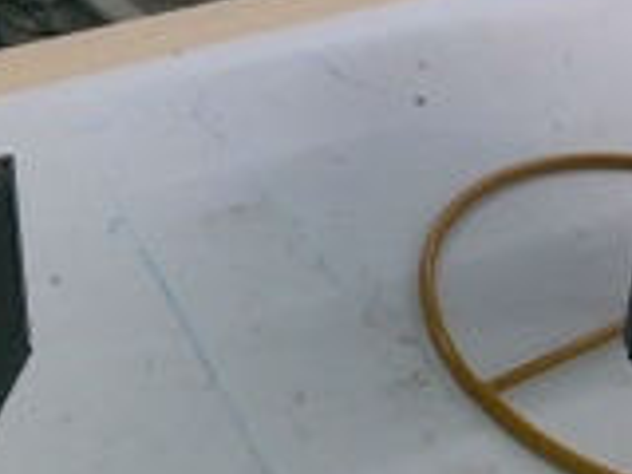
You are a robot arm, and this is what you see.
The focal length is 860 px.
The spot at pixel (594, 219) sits 32.2 cm from the camera.
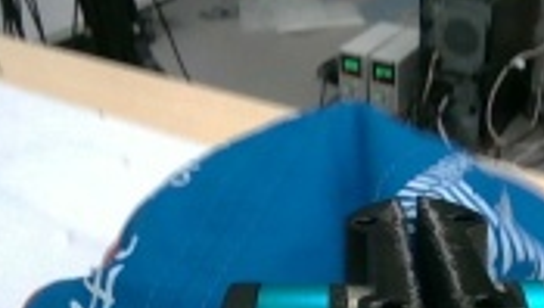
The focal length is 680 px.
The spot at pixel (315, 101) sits 186.7 cm from the camera.
